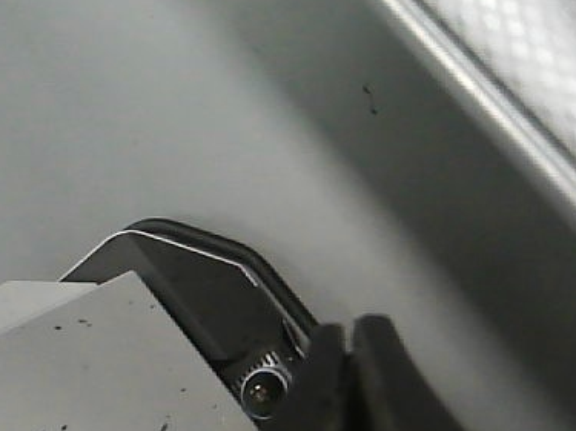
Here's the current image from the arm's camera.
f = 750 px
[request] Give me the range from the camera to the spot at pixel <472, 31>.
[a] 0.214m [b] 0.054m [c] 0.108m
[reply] a
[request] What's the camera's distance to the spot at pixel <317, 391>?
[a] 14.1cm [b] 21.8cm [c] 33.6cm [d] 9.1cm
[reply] d
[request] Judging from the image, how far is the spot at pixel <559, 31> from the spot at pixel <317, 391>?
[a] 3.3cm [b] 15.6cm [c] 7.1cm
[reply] b
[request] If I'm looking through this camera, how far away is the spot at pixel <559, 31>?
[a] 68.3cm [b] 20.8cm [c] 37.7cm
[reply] b
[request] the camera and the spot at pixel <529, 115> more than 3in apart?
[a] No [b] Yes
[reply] b
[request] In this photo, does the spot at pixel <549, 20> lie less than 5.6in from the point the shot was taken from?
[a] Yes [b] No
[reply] b
